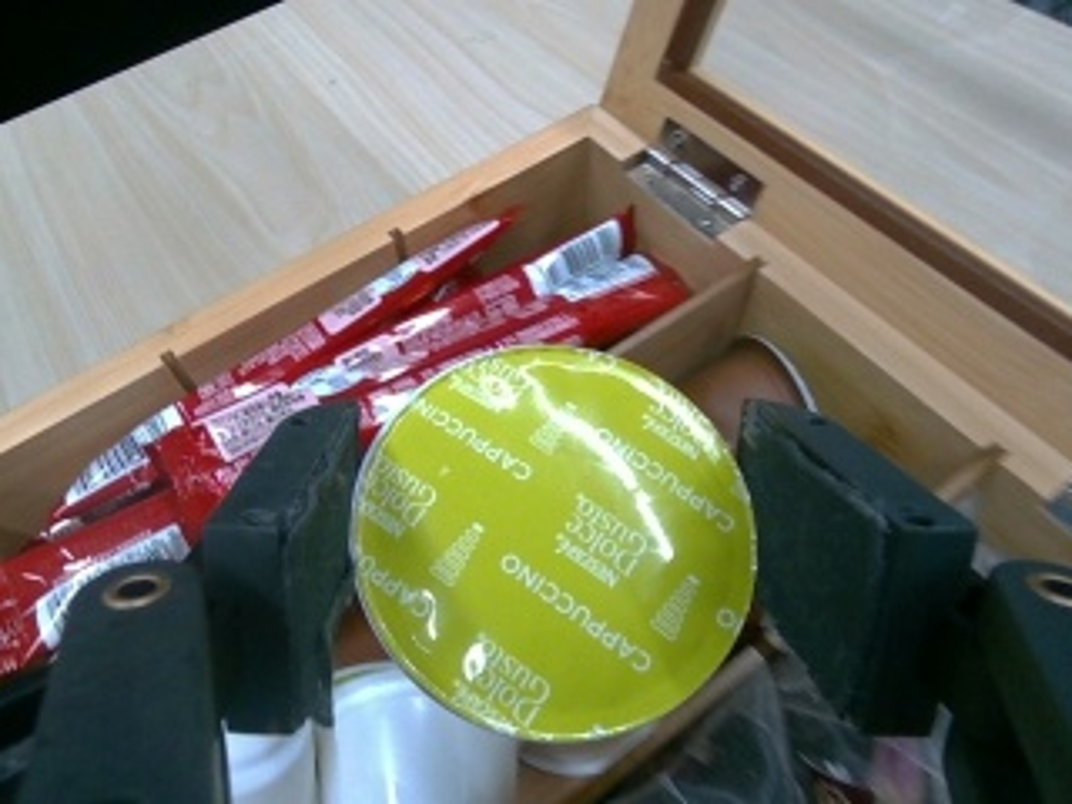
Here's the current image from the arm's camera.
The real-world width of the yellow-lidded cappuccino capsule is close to 0.047 m.
